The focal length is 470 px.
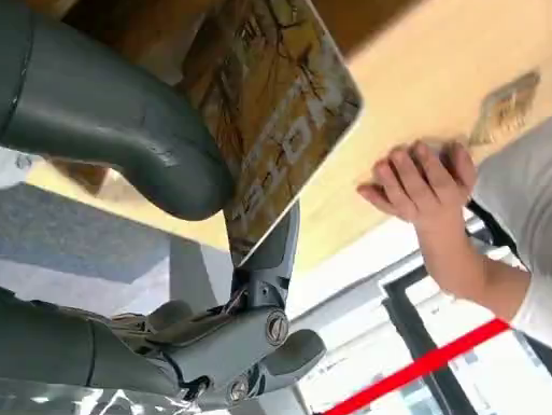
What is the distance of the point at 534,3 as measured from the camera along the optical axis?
0.38m

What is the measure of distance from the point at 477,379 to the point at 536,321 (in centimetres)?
294.7

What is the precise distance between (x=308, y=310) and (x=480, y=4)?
3208 millimetres

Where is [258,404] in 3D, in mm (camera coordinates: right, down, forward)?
(-46, 501, 1165)

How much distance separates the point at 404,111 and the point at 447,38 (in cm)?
7.9

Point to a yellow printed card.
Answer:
(274, 91)

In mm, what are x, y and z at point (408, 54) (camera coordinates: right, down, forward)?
(99, -116, 365)

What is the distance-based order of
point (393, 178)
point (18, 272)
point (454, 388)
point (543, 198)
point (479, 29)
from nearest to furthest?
point (479, 29) → point (393, 178) → point (543, 198) → point (18, 272) → point (454, 388)

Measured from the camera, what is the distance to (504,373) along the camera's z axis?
321.7 centimetres

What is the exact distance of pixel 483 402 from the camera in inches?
126.72

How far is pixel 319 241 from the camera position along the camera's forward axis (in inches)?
23.46

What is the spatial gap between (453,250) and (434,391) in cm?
296.0

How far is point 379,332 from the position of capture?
3.88m

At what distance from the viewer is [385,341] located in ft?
12.56

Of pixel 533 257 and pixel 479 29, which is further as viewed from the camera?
pixel 533 257

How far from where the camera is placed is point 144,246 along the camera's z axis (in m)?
1.83

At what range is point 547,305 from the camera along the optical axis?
0.71 metres

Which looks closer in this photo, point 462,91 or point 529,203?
point 462,91
